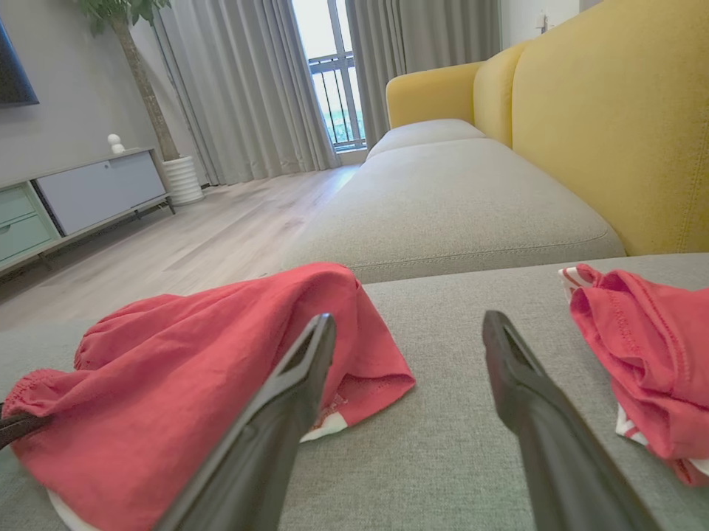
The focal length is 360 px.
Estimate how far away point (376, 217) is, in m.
0.639
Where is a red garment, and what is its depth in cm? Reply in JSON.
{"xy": [178, 356], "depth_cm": 20.9}
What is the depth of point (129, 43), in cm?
255.8
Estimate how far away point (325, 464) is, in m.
0.190
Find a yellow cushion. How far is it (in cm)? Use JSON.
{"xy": [496, 72], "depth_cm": 154.8}
